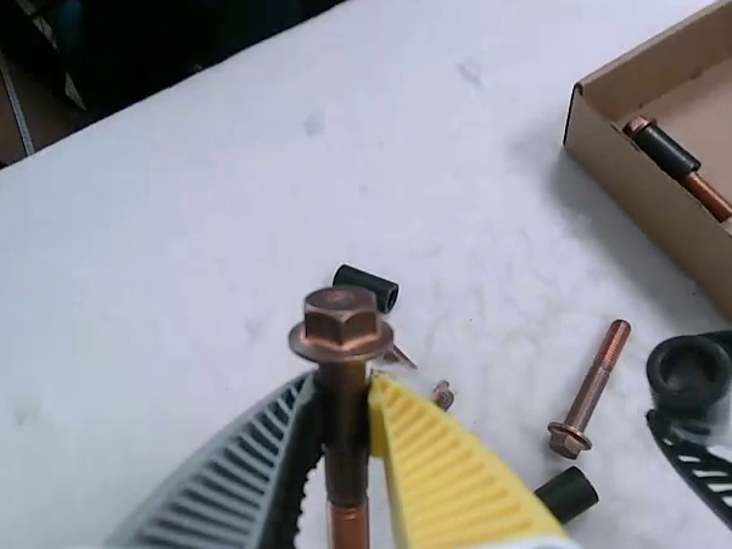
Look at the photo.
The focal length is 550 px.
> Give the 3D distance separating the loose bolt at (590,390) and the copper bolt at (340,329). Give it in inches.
about 8.1 in
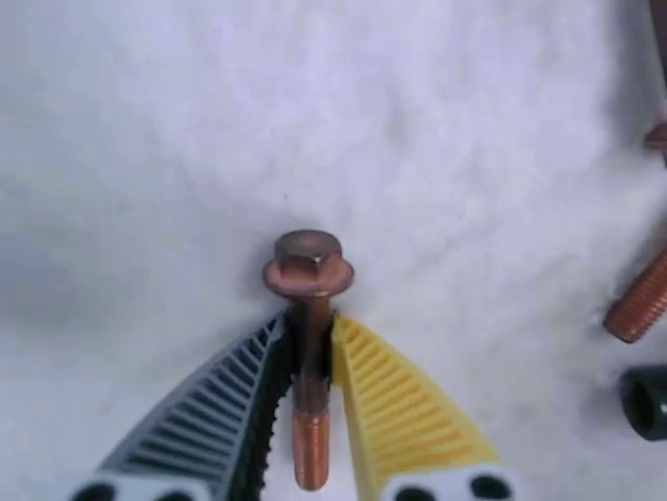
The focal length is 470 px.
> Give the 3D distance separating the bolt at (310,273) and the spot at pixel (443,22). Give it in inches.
about 2.5 in
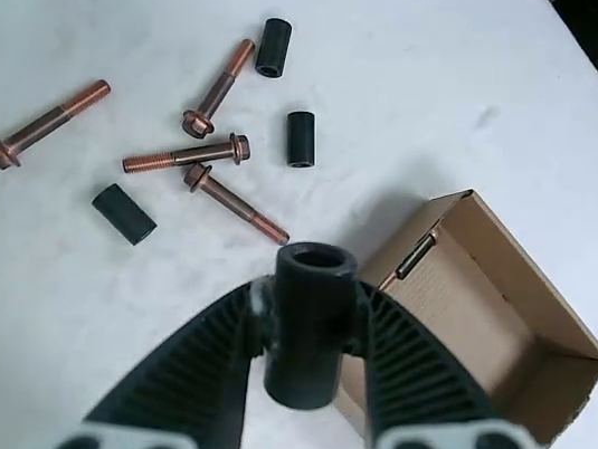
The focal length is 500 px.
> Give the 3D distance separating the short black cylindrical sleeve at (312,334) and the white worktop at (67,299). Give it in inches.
about 8.5 in
